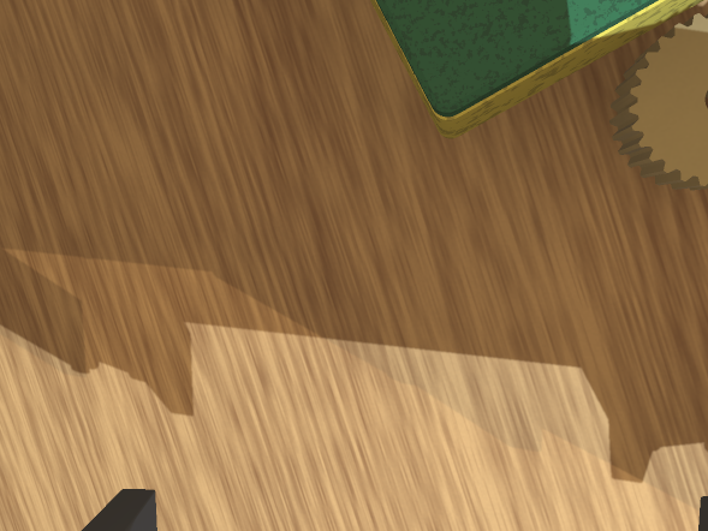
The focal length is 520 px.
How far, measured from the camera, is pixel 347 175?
0.118 metres

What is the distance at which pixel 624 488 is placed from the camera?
0.370 feet

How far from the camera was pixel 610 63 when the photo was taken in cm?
10.5

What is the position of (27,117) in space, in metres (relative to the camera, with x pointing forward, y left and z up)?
(0.134, 0.085, 0.039)

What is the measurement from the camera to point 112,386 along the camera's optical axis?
13.6cm

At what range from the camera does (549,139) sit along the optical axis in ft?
0.358

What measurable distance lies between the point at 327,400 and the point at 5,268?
95 mm

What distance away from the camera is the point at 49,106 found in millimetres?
132

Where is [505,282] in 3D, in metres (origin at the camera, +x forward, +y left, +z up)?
(0.114, -0.033, -0.004)

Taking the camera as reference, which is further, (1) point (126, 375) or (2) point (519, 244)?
(1) point (126, 375)

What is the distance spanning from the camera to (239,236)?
0.410 feet

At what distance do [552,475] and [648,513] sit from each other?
0.020m

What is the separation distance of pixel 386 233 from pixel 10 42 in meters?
0.109

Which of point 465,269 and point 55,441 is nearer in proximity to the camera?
point 465,269

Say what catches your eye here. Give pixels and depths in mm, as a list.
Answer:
- gear (678, 106): 92 mm

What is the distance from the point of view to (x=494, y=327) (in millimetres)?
115

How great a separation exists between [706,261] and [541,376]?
4.0 cm
